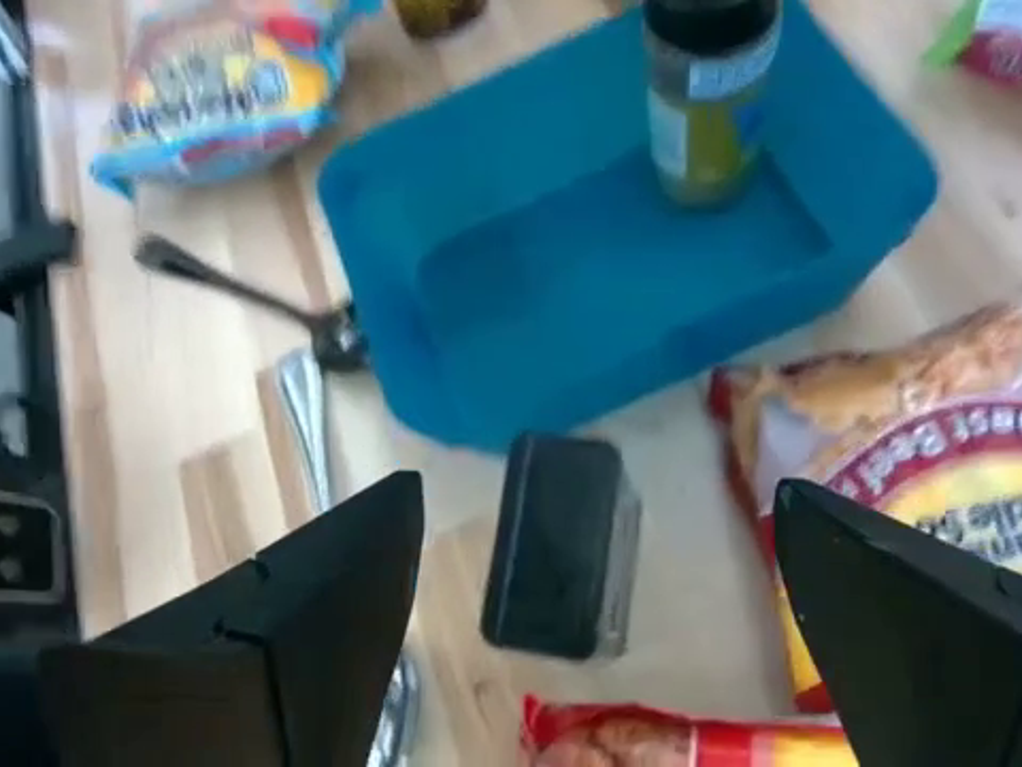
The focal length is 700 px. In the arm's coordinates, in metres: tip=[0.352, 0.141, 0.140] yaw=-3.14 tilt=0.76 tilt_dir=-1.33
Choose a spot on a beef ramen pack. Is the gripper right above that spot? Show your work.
Beef ramen pack: pixel (988, 429)
Where the gripper would land: (659, 592)
Gap right in the image ≈ 0.100 m
Gap up in the image ≈ 0.040 m
Image right, in the arm's axes = (cos(yaw), sin(yaw)) = (cos(-3.14), sin(-3.14)) = (-1.000, -0.002)
Image up, in the arm's axes = (-sin(yaw), cos(yaw)) = (0.002, -1.000)
Move = gap right * image right + gap up * image up = 0.100 * (-1.000, -0.002) + 0.040 * (0.002, -1.000) = (-0.100, -0.040) m
Goal = tip + move = (0.352, 0.141) + (-0.100, -0.040) = (0.252, 0.101) m
Distance to move = sqrt((-0.100)^2 + (-0.040)^2) = 0.108 m
Lined up (within 0.02 m)? 0.108 >= 0.02, so no
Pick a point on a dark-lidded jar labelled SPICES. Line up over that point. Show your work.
Dark-lidded jar labelled SPICES: pixel (710, 35)
Where the gripper would land: (659, 592)
Gap right in the image ≈ 0.030 m
Gap up in the image ≈ 0.156 m
Image right, in the arm's axes = (cos(yaw), sin(yaw)) = (cos(-3.14), sin(-3.14)) = (-1.000, -0.002)
Image up, in the arm's axes = (-sin(yaw), cos(yaw)) = (0.002, -1.000)
Move = gap right * image right + gap up * image up = 0.030 * (-1.000, -0.002) + 0.156 * (0.002, -1.000) = (-0.030, -0.156) m
Goal = tip + move = (0.352, 0.141) + (-0.030, -0.156) = (0.322, -0.015) m
Distance to move = sqrt((-0.030)^2 + (-0.156)^2) = 0.159 m
Lined up before moving (within 0.02 m)? 0.159 >= 0.02, so no
